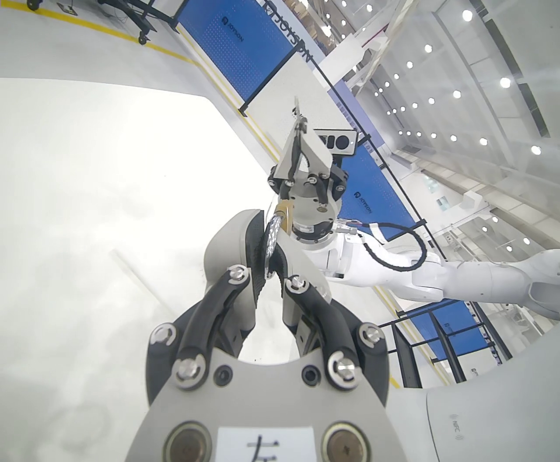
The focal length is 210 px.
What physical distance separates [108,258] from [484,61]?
5.441 m

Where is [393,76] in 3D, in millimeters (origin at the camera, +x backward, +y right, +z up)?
(-4983, 3052, 3880)

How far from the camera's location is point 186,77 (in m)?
2.189

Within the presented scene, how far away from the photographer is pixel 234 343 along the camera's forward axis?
91mm

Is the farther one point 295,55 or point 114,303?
point 295,55

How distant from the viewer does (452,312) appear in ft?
9.491

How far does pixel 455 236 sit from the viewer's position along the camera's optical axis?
4573mm

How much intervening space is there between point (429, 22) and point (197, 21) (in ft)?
13.404

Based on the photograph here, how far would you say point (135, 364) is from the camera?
0.208 m

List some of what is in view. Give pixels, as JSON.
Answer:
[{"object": "padlock", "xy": [285, 217]}]

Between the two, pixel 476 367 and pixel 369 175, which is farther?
pixel 476 367

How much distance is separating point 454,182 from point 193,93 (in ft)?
19.448

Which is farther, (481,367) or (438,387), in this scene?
(481,367)

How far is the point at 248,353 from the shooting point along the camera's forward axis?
12.71 inches

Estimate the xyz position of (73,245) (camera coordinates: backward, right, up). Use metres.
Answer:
(-0.213, -0.213, -0.016)

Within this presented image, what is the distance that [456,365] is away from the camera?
138.1 cm

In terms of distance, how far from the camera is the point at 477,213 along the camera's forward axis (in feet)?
14.641

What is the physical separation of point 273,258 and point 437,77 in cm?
616.3
